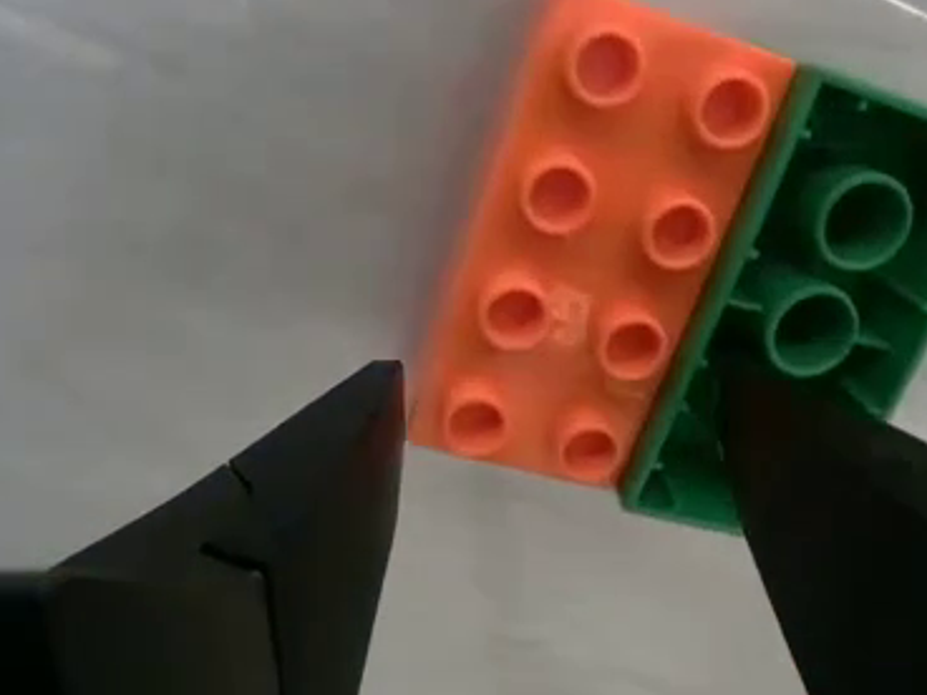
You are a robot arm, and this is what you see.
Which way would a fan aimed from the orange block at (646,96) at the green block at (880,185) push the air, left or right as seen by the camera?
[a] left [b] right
b
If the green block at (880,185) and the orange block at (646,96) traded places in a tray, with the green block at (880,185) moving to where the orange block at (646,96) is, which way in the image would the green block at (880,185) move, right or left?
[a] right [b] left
b
